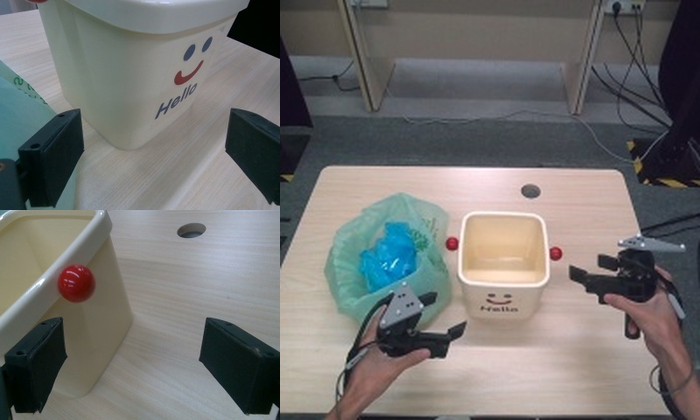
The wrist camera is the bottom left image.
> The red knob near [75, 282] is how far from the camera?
12.3 centimetres
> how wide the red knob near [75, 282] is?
2.4 centimetres
